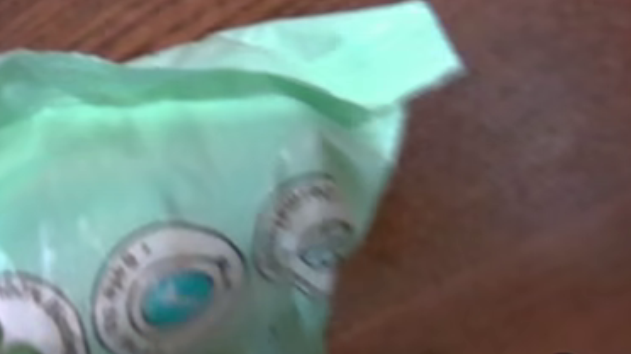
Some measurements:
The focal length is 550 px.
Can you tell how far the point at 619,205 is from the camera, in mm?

128 millimetres

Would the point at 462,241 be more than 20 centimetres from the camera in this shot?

nope

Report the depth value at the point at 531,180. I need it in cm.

11.9 centimetres

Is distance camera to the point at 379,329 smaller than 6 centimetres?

nope

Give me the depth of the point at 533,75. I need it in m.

0.108 metres

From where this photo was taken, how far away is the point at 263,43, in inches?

2.4 inches

